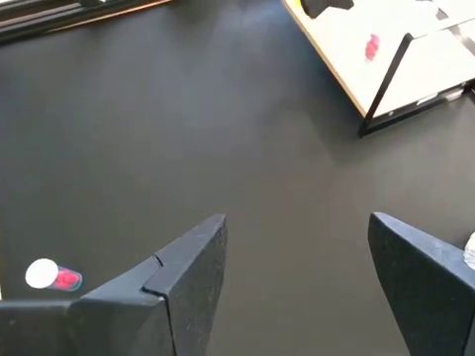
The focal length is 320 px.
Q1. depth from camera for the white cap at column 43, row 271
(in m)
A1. 0.317 meters

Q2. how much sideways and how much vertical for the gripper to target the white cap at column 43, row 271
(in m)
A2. 0.243 meters to the left, then 0.142 meters down

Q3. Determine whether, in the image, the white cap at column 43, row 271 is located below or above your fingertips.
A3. below

